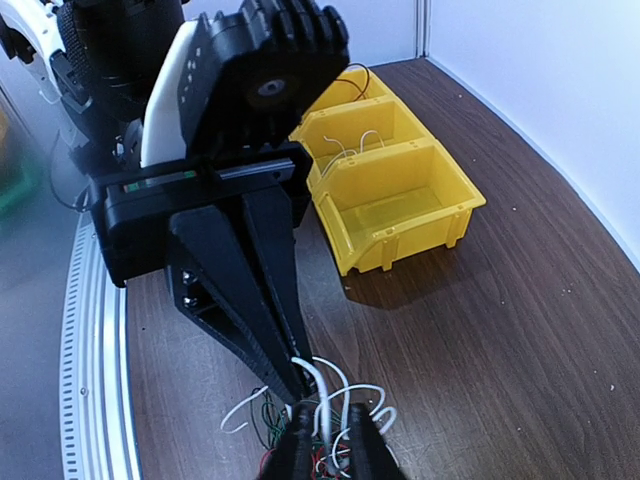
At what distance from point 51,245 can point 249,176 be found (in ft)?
2.019

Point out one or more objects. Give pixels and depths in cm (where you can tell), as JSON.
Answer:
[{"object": "white cable", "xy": [324, 396]}, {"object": "bins", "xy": [400, 205], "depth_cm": 46.1}]

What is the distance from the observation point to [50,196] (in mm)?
596

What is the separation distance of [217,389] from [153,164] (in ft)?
0.978

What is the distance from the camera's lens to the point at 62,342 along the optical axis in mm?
382

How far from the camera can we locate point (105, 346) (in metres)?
0.377

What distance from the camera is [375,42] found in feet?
2.439

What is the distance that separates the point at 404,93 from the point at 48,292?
2.525ft

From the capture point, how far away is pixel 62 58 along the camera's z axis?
0.171 m

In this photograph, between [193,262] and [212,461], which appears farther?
[212,461]

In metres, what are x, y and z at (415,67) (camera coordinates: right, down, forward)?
(0.214, -0.401, 0.713)

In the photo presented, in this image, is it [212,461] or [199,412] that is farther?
[199,412]

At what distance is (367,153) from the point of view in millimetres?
419

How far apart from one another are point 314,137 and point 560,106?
420 millimetres

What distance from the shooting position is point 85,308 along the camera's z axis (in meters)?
0.414

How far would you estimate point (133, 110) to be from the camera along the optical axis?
0.495 feet

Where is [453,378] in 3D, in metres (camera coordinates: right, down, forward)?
(0.135, 0.148, 0.319)

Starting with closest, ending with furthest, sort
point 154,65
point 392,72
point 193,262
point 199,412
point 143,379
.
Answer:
point 193,262 < point 154,65 < point 199,412 < point 143,379 < point 392,72
